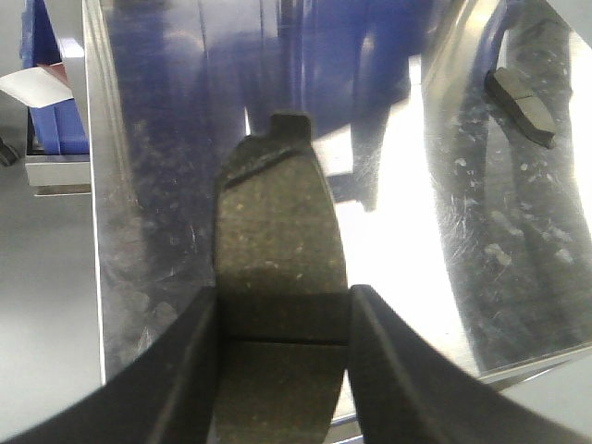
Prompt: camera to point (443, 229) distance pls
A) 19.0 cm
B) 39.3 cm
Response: B

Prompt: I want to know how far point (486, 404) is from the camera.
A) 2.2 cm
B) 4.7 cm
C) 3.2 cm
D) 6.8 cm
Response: D

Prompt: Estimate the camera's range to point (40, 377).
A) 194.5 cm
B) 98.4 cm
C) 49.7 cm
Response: B

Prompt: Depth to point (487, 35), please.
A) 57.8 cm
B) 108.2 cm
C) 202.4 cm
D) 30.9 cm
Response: A

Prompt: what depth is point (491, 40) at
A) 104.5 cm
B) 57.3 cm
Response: B

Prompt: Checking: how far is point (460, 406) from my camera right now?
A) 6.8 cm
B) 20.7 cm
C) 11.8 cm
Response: A

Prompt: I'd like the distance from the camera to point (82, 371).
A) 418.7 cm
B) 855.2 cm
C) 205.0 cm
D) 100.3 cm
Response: D

